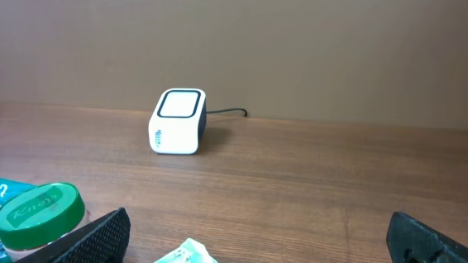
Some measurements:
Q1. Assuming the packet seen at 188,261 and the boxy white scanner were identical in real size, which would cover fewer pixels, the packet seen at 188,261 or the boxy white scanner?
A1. The boxy white scanner.

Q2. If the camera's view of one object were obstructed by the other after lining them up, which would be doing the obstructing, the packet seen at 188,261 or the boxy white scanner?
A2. The packet.

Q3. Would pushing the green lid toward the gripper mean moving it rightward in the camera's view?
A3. Yes.

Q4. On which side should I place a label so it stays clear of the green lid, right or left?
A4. Right.

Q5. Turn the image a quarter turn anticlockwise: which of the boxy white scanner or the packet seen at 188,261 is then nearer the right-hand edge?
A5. The packet.

